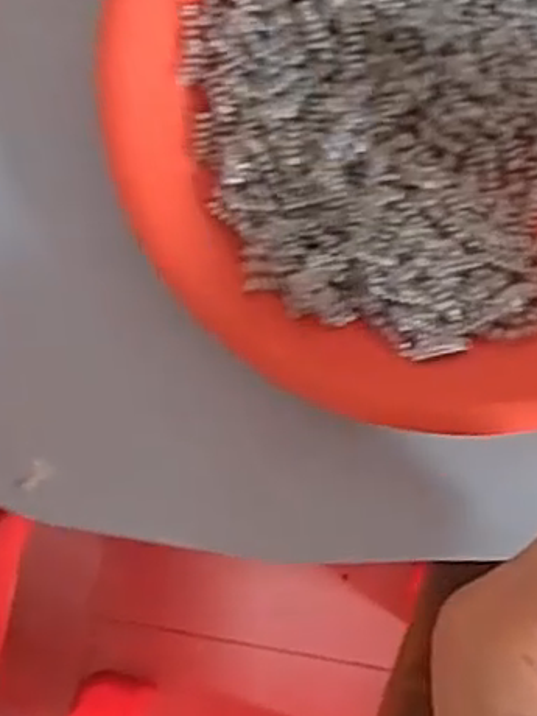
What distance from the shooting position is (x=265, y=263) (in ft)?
0.932

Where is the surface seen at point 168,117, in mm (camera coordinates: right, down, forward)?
(-27, -67, 292)

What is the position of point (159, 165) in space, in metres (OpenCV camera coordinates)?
(-0.029, -0.053, 0.289)

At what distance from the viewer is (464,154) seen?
0.289 m

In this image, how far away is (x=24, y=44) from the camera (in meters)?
0.319

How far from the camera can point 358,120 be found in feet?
0.931

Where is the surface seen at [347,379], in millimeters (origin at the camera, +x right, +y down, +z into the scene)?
(22, 6, 278)

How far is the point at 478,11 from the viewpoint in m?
0.285

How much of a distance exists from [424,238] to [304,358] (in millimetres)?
47

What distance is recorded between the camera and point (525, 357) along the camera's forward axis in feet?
0.910

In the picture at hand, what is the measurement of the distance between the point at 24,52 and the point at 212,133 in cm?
6.8

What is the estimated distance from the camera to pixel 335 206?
28.4cm

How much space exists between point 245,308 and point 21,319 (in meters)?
0.074

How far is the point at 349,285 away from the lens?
11.14 inches

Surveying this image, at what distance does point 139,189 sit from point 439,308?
3.47 inches

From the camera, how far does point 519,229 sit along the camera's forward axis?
0.287 m
